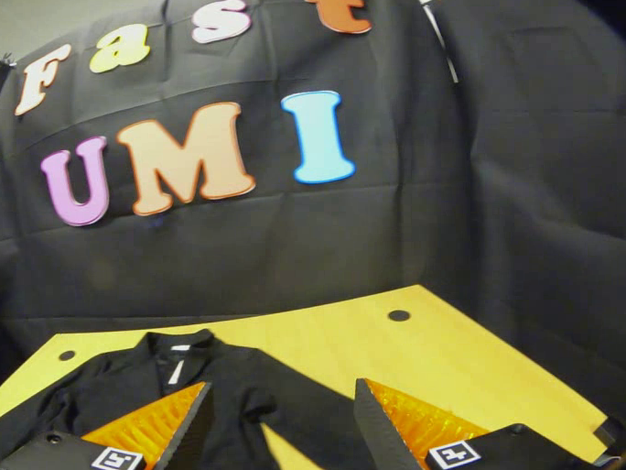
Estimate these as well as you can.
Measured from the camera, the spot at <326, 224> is 846 mm away.
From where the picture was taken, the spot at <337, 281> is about 860 mm away.
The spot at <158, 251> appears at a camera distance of 807 mm.
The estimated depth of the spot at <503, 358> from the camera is 435 mm.
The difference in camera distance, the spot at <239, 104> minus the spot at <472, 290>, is -166 mm.
